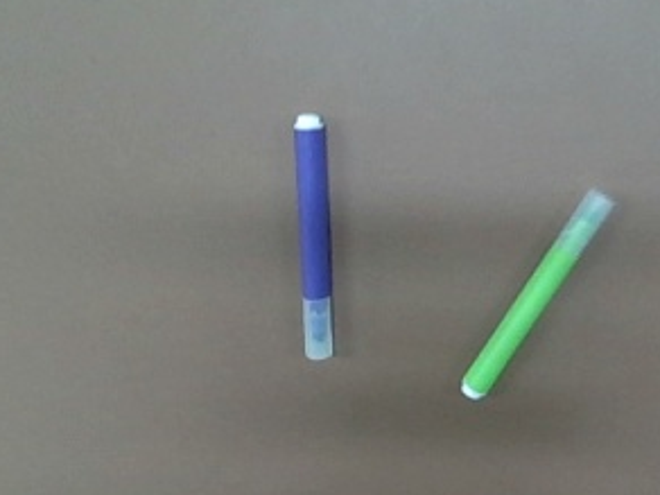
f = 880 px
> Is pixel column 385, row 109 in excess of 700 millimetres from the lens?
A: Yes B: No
B
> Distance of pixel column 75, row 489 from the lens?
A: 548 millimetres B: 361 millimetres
A
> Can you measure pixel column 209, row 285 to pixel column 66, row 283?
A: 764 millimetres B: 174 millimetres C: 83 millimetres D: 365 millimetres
C
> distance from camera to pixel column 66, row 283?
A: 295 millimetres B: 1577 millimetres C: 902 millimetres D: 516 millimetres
D
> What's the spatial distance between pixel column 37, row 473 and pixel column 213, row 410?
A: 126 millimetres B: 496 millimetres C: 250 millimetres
A
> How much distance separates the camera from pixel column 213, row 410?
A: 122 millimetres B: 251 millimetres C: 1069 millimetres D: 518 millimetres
D
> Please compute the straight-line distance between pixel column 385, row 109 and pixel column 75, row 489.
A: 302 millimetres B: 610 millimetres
A
